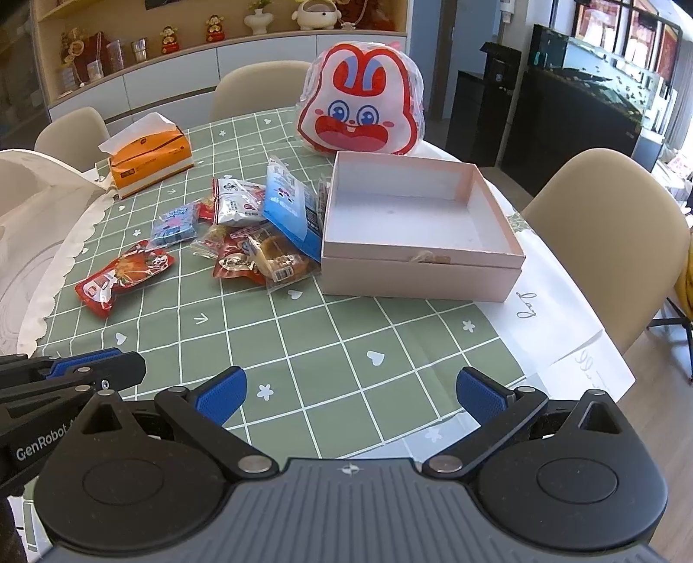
[INFO] the point at <461, 101> observed depth: 1960 millimetres
[INFO] the point at <540, 260>-to-point at <432, 149> depth gap: 175 millimetres
[INFO] the point at <338, 437> distance from viewpoint: 235 millimetres
[INFO] the point at <421, 293> distance to camera: 322 millimetres
[INFO] sensor-to-point at <471, 33> distance: 2018 millimetres
[INFO] camera range to the point at <500, 228>: 338 millimetres
